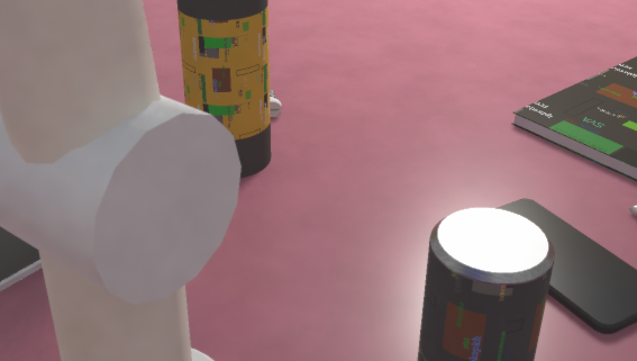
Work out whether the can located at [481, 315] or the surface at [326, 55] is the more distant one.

the surface at [326, 55]

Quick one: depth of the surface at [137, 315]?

approximately 14.4 in

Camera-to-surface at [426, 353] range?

approximately 18.2 in

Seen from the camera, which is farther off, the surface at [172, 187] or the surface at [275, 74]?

the surface at [275, 74]

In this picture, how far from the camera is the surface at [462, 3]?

approximately 43.4 in

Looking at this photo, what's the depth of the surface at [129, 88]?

approximately 12.2 in

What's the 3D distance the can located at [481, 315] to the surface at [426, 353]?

approximately 2.2 in

